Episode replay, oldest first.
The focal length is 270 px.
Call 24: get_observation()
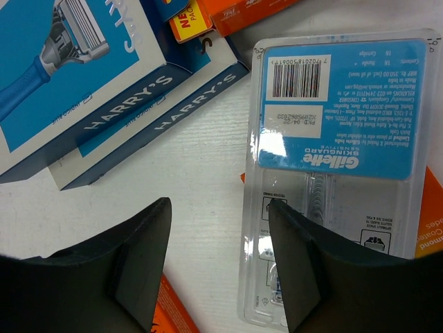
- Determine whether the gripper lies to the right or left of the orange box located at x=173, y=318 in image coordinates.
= right
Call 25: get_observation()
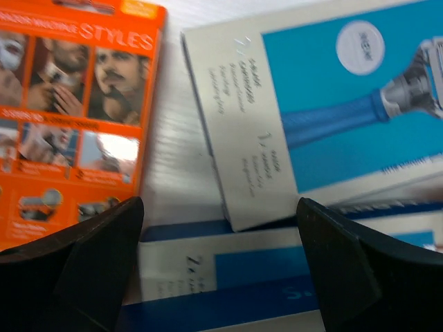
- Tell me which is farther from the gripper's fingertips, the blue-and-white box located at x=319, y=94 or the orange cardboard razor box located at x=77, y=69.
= orange cardboard razor box
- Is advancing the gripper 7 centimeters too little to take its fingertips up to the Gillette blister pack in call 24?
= no
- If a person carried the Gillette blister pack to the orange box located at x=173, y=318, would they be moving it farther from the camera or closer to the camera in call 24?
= farther
